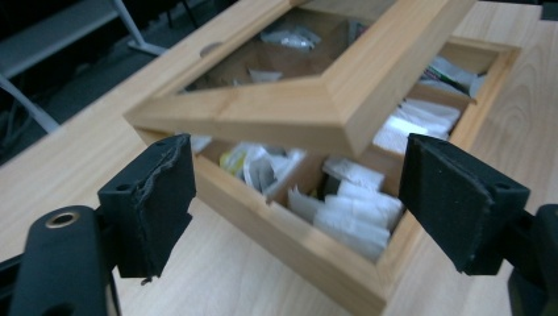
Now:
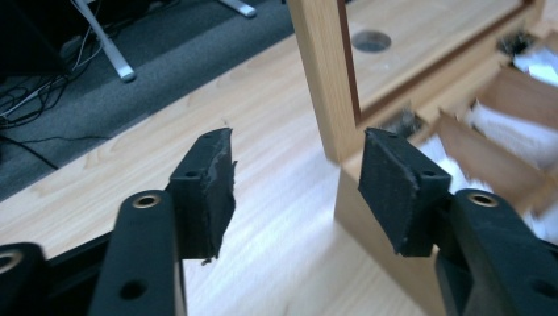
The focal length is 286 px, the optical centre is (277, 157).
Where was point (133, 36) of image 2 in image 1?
[64, 100]
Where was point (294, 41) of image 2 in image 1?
[156, 62]
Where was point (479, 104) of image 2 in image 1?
[250, 69]
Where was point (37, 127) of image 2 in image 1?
out of view
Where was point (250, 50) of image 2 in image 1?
hidden
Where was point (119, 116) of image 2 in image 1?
hidden
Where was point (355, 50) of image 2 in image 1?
[202, 58]
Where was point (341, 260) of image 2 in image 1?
hidden
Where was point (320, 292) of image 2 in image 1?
hidden
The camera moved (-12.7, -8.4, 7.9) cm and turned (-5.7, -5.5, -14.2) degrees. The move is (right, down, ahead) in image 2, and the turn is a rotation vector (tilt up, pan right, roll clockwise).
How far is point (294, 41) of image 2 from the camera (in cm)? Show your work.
Match in image 1: (156, 62)
Lens distortion: small
Without the rotation = (156, 62) rotated by (5.7, 5.5, 14.2) degrees = (213, 9)
Disparity in x = 213 - 294 = -81 px
Pixels from centre = 213 - 277 = -64 px
Depth = (focal length · move right - pixels from centre · move ahead) / disparity = (286 · (-12.7) - (-64) · 7.9) / (-81) = (-3632.2 - (-505.6)) / (-81) = -3126.6 / (-81) = 38.6 cm
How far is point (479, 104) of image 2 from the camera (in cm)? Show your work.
Match in image 1: (250, 69)
Lens distortion: small
Without the rotation = (250, 69) rotated by (5.7, 5.5, 14.2) degrees = (304, 36)
Disparity in x = 304 - 479 = -175 px
Pixels from centre = 304 - 277 = 27 px
Depth = (focal length · move right - pixels from centre · move ahead) / disparity = (286 · (-12.7) - 27 · 7.9) / (-175) = (-3632.2 - 213.3) / (-175) = -3845.5 / (-175) = 22.0 cm
